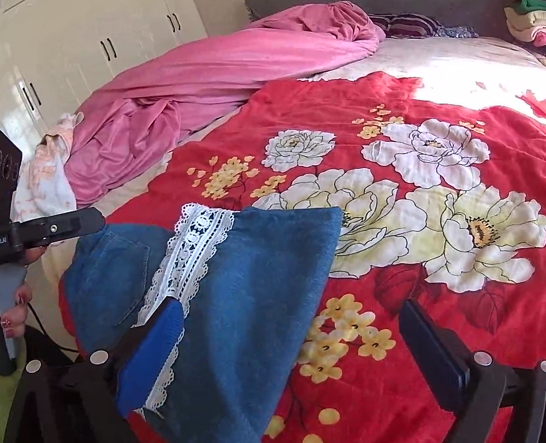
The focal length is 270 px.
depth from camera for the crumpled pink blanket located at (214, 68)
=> 67.3 cm.
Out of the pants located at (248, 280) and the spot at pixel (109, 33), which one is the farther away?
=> The spot at pixel (109, 33).
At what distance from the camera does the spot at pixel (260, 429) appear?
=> 13.8 cm.
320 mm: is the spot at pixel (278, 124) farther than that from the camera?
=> Yep.
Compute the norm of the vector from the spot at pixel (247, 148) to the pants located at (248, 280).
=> 27.3 cm.
